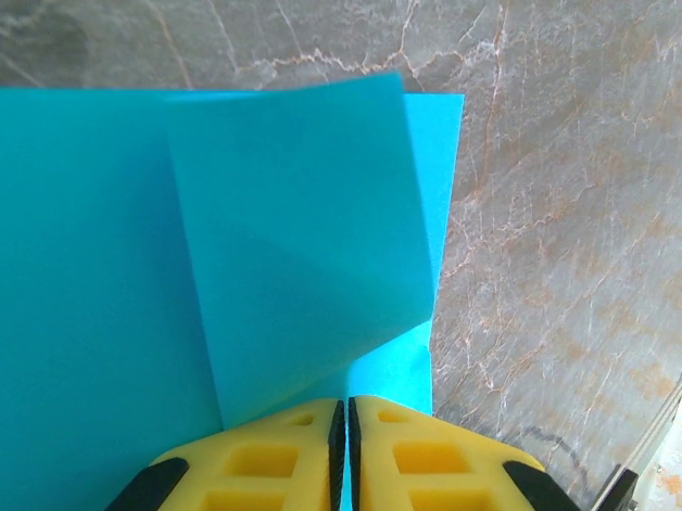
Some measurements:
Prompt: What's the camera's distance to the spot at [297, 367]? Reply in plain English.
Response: The camera is 7.7 centimetres from the spot at [297, 367].

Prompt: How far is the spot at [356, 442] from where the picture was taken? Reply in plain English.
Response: About 7.0 centimetres from the camera.

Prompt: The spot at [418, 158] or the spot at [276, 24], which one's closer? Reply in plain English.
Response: The spot at [276, 24] is the nearer one.

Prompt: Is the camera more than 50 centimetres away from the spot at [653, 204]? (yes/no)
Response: no

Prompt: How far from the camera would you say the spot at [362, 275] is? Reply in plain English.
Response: Somewhere near 8.1 centimetres.

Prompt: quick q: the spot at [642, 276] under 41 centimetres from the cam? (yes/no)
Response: yes

